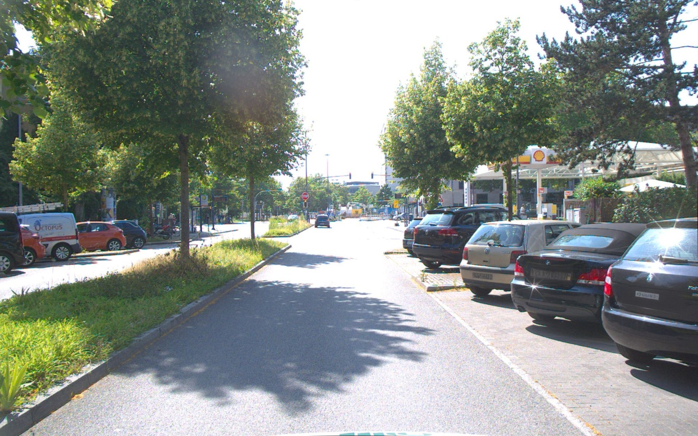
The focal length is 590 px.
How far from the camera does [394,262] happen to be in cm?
1891

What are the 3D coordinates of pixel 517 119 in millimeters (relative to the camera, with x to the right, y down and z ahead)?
(3931, -2183, 14189)

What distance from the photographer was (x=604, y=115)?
79.7 ft

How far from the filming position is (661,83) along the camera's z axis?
71.7ft

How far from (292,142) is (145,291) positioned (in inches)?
620

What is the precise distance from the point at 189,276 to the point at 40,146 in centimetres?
1542

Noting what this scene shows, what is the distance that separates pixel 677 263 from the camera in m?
5.40

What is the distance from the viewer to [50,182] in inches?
964

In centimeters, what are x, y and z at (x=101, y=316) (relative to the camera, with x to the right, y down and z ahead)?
(-324, 125, 751)

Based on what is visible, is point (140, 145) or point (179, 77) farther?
point (140, 145)

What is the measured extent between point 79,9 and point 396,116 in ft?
72.8

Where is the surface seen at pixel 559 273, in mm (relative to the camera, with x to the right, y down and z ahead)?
(2653, 723, 7610)

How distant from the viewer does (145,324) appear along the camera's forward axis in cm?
718

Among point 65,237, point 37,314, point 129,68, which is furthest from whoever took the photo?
point 65,237

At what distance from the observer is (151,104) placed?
1329cm

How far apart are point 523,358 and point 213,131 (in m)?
8.98

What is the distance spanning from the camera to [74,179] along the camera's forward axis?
25.2 metres

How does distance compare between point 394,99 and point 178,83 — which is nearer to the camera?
point 178,83

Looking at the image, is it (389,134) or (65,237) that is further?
(389,134)

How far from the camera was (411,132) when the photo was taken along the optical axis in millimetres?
23584

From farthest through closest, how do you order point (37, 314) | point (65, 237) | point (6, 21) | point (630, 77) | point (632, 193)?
point (632, 193), point (630, 77), point (65, 237), point (37, 314), point (6, 21)

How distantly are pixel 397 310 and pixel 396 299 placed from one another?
1197mm

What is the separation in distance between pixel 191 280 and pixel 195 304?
89.7 inches
